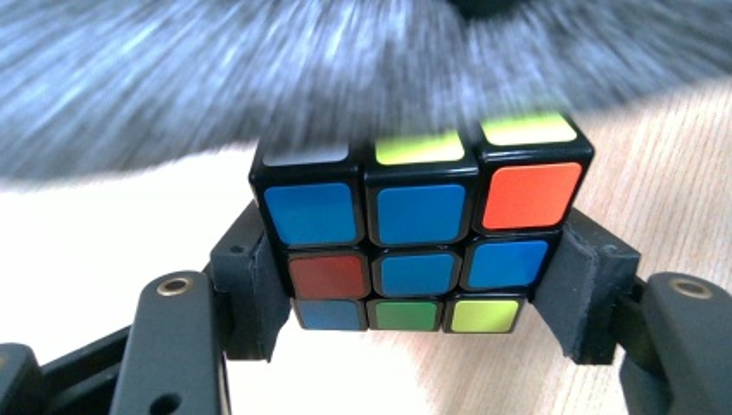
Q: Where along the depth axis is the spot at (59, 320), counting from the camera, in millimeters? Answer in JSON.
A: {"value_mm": 197}
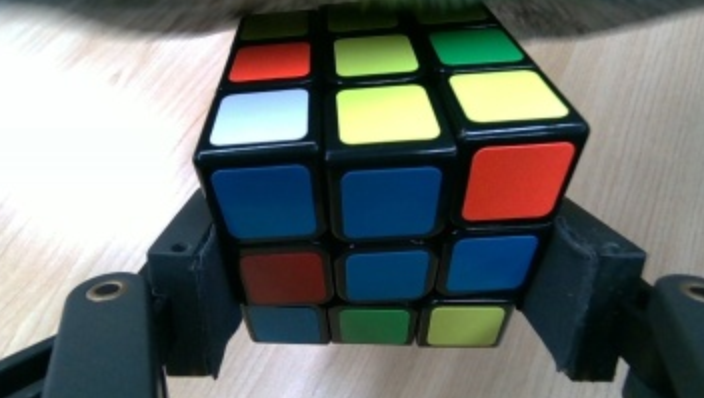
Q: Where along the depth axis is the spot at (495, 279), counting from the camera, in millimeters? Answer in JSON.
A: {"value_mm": 87}
